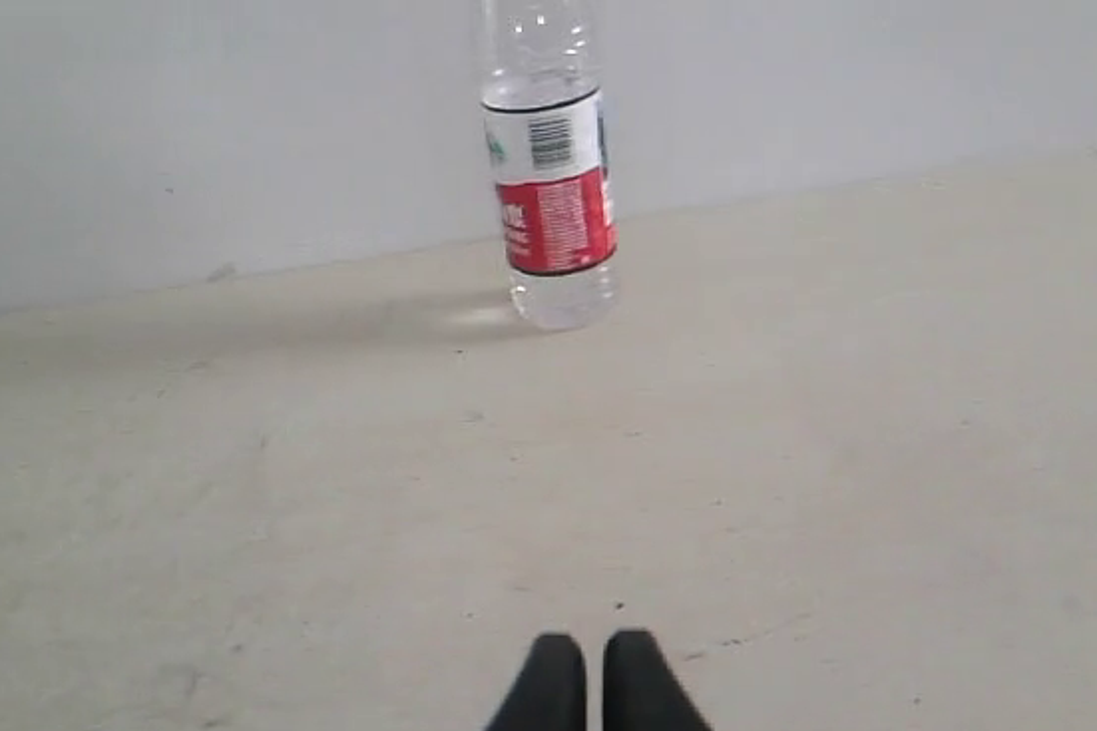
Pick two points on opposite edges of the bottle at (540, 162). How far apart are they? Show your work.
Actual size ≈ 6.1 cm
Opposite edges: (493, 168), (606, 156)
Size in the image = √((606 - 493)² + (168 - 156)²) = 114 px
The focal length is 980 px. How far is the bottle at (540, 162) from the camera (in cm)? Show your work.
Depth = focal length · actual size / size in the image = 980 · 6.1 / 114 = 52.4 cm
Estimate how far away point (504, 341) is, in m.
0.56
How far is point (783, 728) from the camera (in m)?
0.32
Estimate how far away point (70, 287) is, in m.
0.68
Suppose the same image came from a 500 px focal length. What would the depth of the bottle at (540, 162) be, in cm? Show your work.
Depth = focal length · actual size / size in the image = 500 · 6.1 / 114 = 26.8 cm
